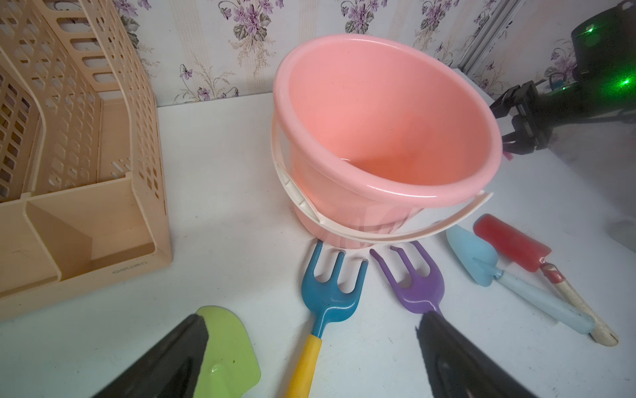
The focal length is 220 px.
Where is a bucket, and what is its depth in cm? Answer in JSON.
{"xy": [389, 127], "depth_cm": 32.2}
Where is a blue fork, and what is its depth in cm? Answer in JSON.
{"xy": [332, 304], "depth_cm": 26.0}
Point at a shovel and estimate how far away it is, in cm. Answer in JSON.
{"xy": [475, 252], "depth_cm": 34.3}
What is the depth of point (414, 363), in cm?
26.4
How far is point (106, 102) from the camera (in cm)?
38.6
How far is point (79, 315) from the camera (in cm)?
23.8
